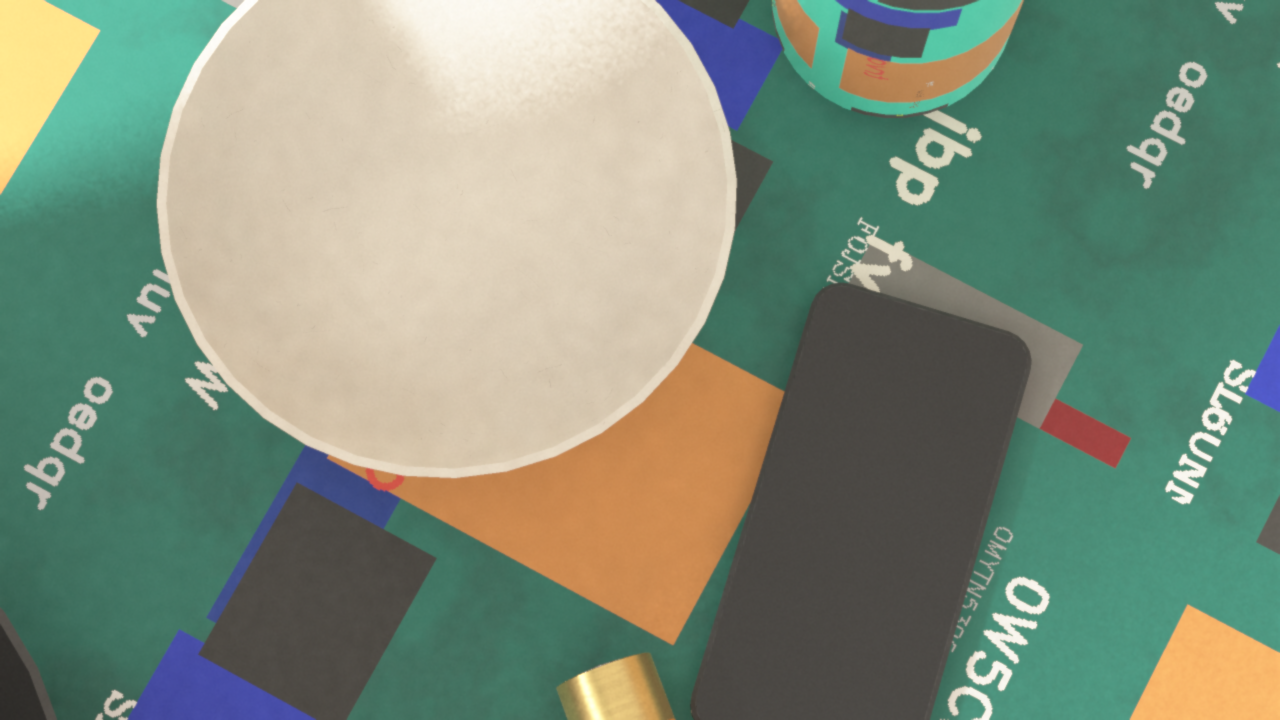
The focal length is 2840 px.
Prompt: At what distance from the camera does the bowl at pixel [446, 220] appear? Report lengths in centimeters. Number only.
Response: 97.7

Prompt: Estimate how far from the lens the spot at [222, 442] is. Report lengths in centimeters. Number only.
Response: 96.5

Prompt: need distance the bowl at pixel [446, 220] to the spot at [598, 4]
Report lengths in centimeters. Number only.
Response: 9.3

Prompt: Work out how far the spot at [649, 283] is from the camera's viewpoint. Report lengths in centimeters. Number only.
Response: 95.3

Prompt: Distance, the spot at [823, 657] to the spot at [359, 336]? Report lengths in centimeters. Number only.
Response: 19.1

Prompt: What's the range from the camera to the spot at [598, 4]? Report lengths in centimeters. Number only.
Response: 94.7

